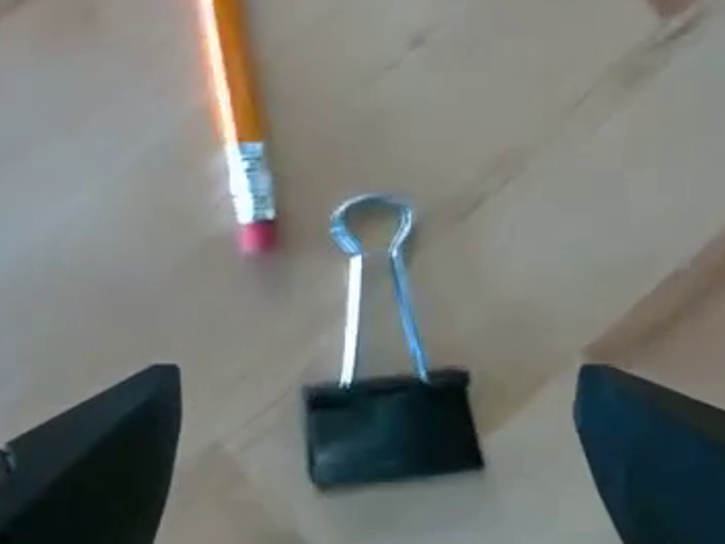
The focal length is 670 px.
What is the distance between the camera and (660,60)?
0.484 ft

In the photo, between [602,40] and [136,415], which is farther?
[602,40]

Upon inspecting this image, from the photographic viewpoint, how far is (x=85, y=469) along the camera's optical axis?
6.9 centimetres

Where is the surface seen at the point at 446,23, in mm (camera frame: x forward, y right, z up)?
(137, 17, 51)

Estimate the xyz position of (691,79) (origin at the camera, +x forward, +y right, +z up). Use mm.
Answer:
(149, 72, 42)

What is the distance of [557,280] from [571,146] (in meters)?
0.029

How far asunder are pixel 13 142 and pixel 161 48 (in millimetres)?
33

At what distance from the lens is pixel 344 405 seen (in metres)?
0.133

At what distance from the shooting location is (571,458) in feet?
0.509

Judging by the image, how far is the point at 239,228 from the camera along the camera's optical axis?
0.133 m

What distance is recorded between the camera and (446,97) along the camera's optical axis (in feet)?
0.456

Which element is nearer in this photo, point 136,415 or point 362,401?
point 136,415

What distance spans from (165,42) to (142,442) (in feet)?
0.258

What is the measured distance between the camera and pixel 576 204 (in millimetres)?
147

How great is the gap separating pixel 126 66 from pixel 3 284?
0.048 m

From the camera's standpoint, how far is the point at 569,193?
0.482ft

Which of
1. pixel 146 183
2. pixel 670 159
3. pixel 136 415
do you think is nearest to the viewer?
pixel 136 415
